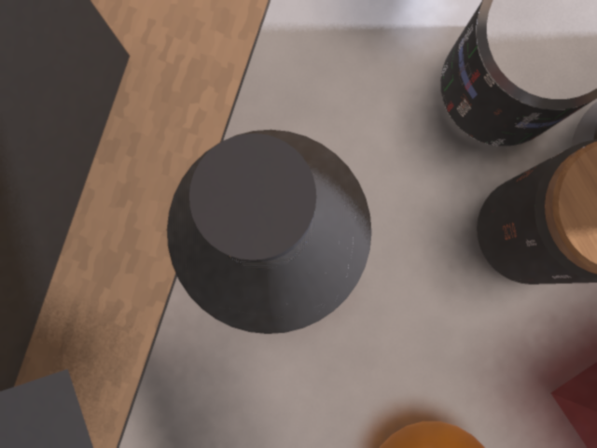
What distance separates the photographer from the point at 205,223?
200 mm

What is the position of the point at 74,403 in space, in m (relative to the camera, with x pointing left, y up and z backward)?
(0.107, -0.086, -0.407)

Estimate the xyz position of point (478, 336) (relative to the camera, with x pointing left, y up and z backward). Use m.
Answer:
(-0.105, -0.066, -0.497)

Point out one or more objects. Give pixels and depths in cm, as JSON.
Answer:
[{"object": "bottle", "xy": [264, 221], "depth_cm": 20.0}]

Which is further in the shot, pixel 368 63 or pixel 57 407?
pixel 368 63

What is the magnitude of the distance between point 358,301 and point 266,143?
0.31 metres

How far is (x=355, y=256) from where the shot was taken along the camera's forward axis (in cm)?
30.2

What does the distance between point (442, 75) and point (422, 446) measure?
21.1 cm

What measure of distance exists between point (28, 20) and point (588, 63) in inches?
25.78

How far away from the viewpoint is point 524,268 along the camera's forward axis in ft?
1.42

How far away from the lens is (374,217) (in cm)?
50.2

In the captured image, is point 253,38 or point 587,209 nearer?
point 587,209

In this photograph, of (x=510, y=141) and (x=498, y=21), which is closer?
(x=498, y=21)

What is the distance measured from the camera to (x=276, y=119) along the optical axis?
0.51 m

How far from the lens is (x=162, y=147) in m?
1.28

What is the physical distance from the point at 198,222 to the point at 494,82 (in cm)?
24.3

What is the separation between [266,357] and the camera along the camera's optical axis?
0.50 metres

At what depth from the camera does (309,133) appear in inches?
19.92
